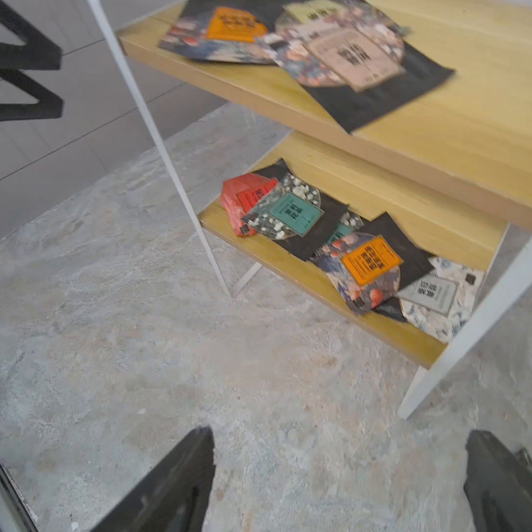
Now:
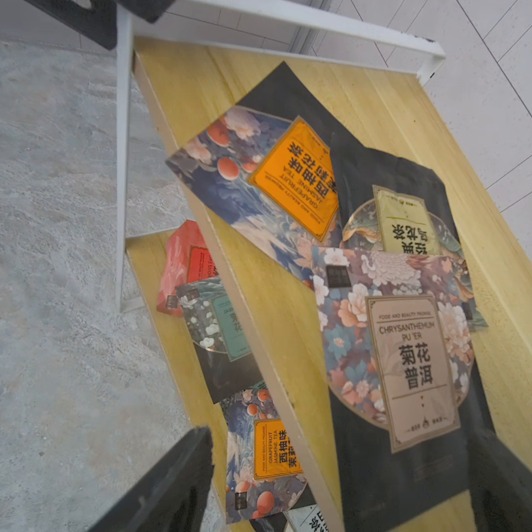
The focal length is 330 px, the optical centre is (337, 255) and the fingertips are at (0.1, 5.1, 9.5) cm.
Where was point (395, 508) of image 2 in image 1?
[373, 111]
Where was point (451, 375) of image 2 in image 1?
[385, 51]
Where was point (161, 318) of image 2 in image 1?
[244, 241]
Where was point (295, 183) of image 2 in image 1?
[233, 28]
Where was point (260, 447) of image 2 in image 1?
[353, 269]
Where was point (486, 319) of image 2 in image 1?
[412, 28]
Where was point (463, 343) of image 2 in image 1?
[389, 37]
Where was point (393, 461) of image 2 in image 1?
[360, 95]
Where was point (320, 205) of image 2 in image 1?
[253, 30]
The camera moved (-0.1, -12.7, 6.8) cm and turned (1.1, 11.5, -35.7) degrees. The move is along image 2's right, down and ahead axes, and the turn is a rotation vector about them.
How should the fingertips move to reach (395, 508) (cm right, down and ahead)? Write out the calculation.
In image 1: (373, 111)
Lens distortion: small
With the camera's turn undone = (373, 111) rotated by (-1.1, -11.5, 35.7) degrees = (384, 149)
Shift in y = 149 − 508 = -359 px
Pixels from centre = 149 − 255 = -106 px
Depth = (focal length × move down − pixels from centre × move ahead) / shift = (330 × (-12.7) − (-106) × 6.8) / (-359) = (-4191 − (-720.8)) / (-359) = -3470.2 / (-359) = 9.7 cm
Right of the camera ≈ 1.7 cm
Down from the camera ≈ 6.9 cm
Offset = (right, down, depth) − fingertips = (1.7, 6.9, 9.7) − (0.1, 5.1, 9.5) = (1.6, 1.8, 0.2) cm
Between the fingers? maybe
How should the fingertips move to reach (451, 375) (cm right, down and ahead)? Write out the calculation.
In image 1: (385, 51)
Lens distortion: small, but non-square pixels can throw off triangulation
Depth ≈ 14.1 cm
Right of the camera ≈ 4.9 cm
Down from the camera ≈ 4.8 cm
Offset = (right, down, depth) − fingertips = (4.9, 4.8, 14.1) − (0.1, 5.1, 9.5) = (4.8, -0.3, 4.6) cm
Between the fingers? no
